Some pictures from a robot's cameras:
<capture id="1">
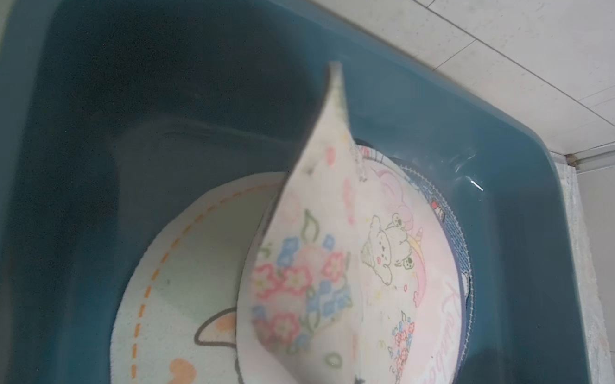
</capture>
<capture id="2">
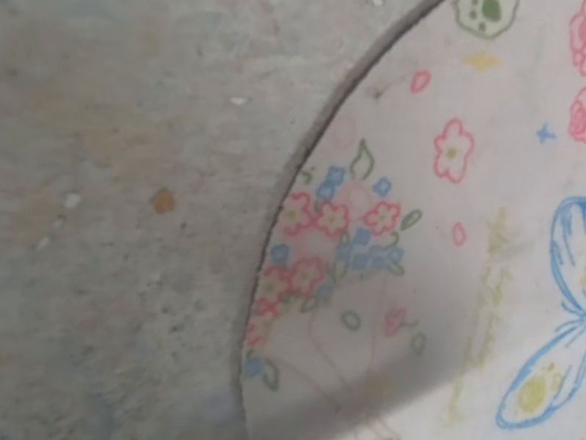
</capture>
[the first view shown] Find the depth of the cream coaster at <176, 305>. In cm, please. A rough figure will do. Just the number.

15

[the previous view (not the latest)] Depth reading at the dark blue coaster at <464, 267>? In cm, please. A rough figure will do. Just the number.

26

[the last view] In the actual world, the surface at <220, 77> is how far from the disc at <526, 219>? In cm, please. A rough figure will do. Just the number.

7

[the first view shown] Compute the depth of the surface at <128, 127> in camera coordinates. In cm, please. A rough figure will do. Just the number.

16

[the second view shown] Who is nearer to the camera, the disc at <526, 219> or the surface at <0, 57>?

surface at <0, 57>

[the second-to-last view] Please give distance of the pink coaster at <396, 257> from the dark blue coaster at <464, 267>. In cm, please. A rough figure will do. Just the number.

11

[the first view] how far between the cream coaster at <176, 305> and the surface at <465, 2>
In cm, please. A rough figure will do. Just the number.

23

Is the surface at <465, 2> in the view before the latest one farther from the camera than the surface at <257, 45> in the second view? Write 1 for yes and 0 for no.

1

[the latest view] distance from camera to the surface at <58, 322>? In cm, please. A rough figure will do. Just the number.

8

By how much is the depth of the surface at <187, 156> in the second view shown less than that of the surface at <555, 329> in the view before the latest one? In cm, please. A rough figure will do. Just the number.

15

